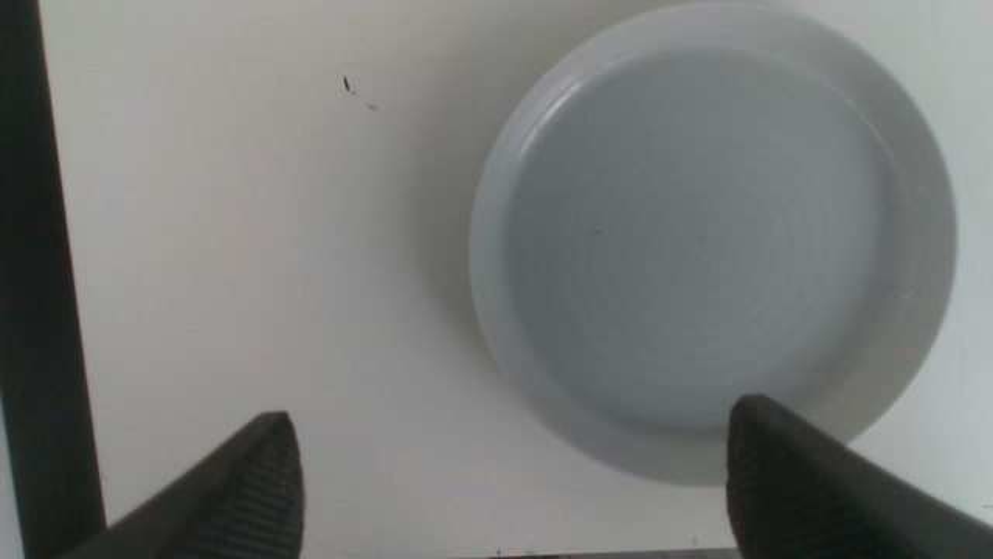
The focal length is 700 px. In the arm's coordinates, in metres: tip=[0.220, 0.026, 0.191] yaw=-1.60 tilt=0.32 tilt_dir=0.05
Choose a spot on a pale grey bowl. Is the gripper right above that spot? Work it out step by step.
Pale grey bowl: at (714, 233)
Going straight down, the gripper lands at: (523, 332)
Offset right in the picture: about 0.075 m
Offset up in the picture: about 0.035 m
Picture right, in the arm's axes = (cos(yaw), sin(yaw)) = (cos(-1.60), sin(-1.60)) = (-0.029, -1.000)
Picture up, in the arm's axes = (-sin(yaw), cos(yaw)) = (1.000, -0.029)
Move = offset right * picture right + offset up * picture up = 0.075 * (-0.029, -1.000) + 0.035 * (1.000, -0.029) = (0.033, -0.076) m
Goal = tip + move = (0.220, 0.026) + (0.033, -0.076) = (0.253, -0.050) m
Distance to move = sqrt(0.033^2 + (-0.076)^2) = 0.083 m
Lined up (within 0.02 m)? 0.083 >= 0.02, so no
